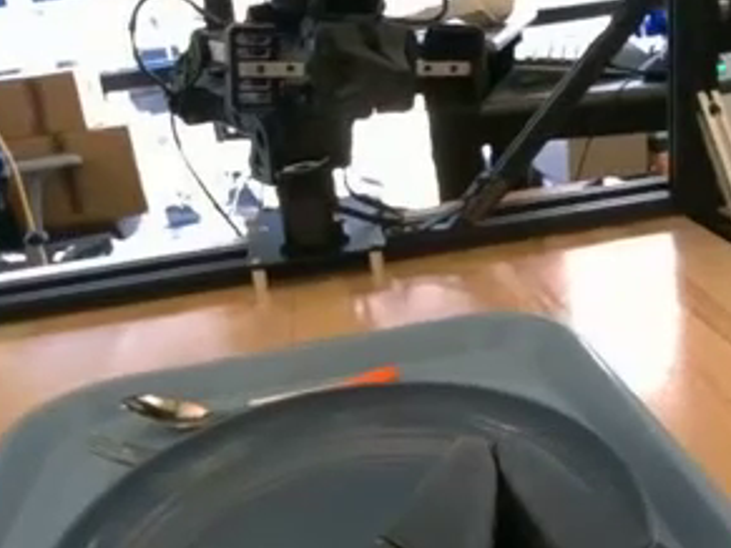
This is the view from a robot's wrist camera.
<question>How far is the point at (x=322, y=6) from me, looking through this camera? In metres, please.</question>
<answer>Close to 0.605 m.</answer>
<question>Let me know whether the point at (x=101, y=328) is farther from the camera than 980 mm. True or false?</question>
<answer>False</answer>
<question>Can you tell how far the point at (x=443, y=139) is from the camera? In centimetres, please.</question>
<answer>Approximately 119.7 cm.</answer>
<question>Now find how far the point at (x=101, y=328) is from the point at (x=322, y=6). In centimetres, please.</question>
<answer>I get 33.7 cm.</answer>
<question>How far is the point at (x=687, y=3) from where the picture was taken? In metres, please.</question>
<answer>Approximately 0.733 m.</answer>
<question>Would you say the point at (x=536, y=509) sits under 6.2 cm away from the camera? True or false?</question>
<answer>False</answer>
